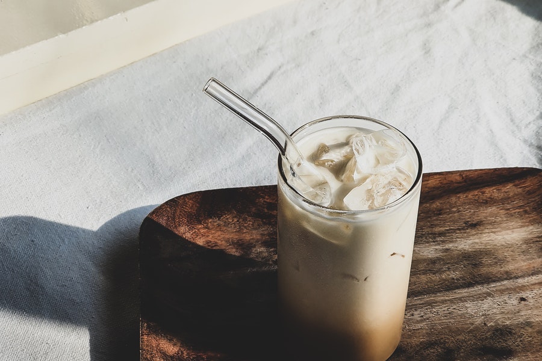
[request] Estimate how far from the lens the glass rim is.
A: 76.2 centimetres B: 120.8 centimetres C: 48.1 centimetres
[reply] C
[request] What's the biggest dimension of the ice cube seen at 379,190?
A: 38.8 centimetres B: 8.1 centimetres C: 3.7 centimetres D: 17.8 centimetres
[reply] C
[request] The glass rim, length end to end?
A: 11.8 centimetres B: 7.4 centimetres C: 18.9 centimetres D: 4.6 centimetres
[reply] B
